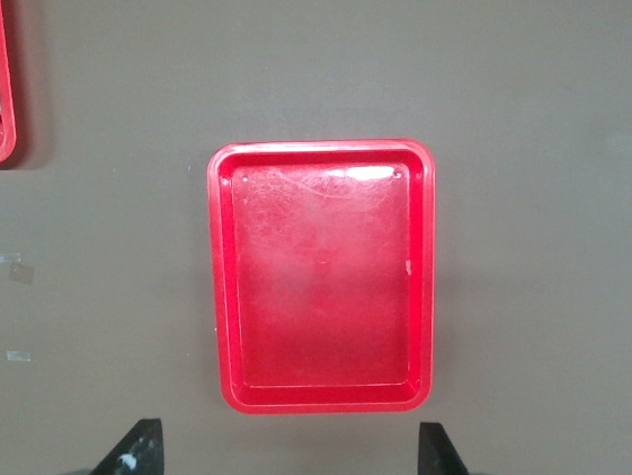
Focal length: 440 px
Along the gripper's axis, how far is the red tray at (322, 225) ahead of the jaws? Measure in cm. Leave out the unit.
39.1

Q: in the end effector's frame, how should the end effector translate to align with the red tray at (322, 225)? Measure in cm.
right by 1.3, then up by 7.4

